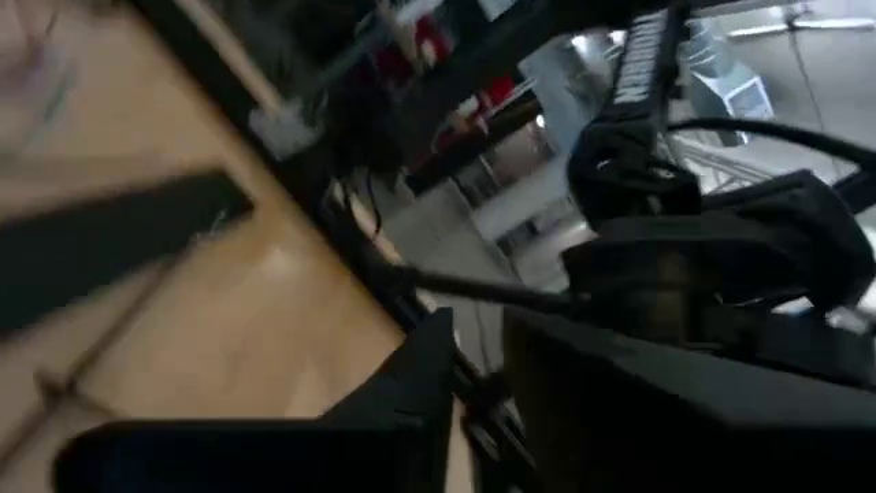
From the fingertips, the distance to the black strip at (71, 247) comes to 22.6 cm.
